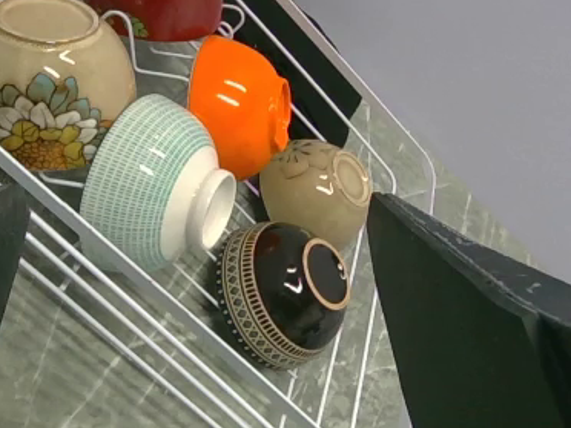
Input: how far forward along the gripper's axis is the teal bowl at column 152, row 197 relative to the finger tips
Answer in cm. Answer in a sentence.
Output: I'd say 9.6 cm.
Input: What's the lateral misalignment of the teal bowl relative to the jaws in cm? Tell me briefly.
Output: Best guess: 3.1 cm to the left.
